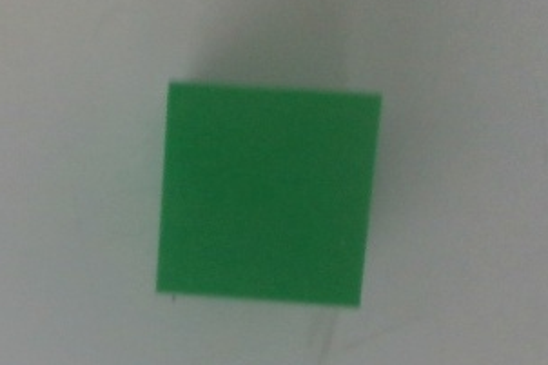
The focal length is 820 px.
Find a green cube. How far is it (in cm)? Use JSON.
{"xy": [267, 146], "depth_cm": 19.5}
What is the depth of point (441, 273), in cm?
23.8
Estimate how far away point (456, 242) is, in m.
0.24
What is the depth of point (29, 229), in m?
0.24
